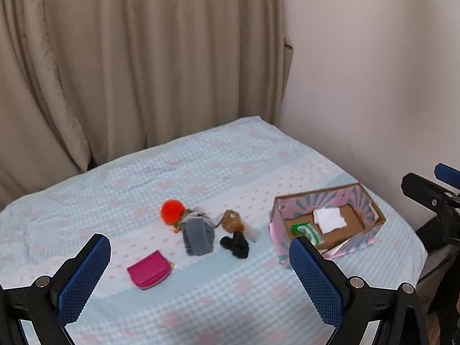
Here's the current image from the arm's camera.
Depth comparison of the orange pompom toy and the light blue checked cover: the farther is the orange pompom toy.
The width across the orange pompom toy works out to 6 cm.
The distance between the lens and the cardboard box is 52 cm.
